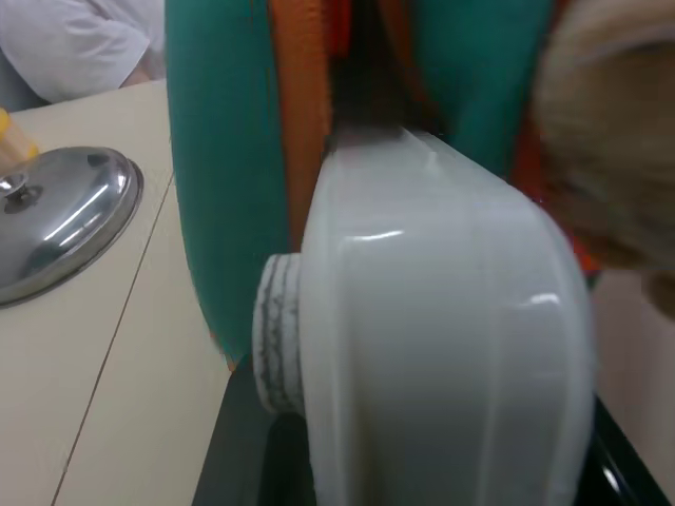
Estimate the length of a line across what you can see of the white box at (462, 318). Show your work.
Real size ≈ 4.9 cm
Endpoints: (256, 318), (590, 318)
Size in the image = 590 − 256 = 334 px
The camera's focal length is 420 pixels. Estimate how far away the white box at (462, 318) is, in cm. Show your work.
Distance = focal length × real size / size in the image = 420 × 4.9 / 334 = 6.2 cm
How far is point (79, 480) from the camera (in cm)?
27.7
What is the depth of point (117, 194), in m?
0.42
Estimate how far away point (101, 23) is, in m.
0.70
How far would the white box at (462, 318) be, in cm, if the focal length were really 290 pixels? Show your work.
Distance = focal length × real size / size in the image = 290 × 4.9 / 334 = 4.3 cm
